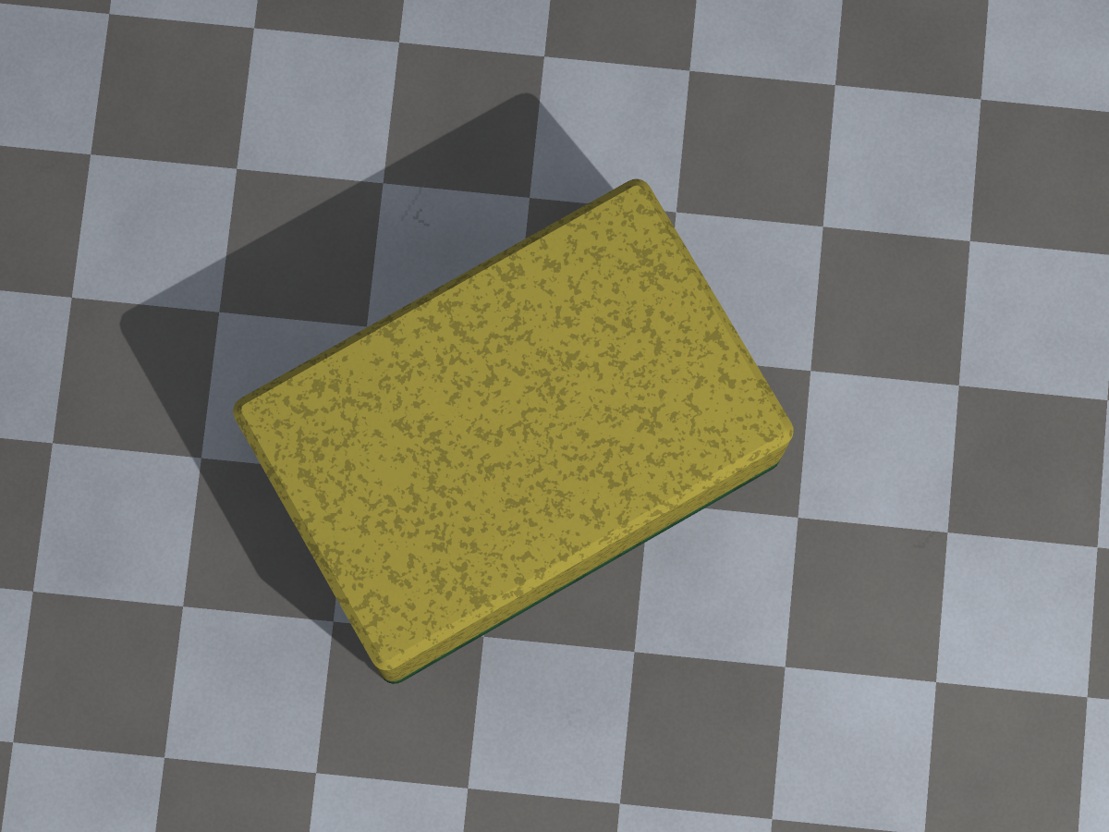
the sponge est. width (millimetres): 71
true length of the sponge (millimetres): 103
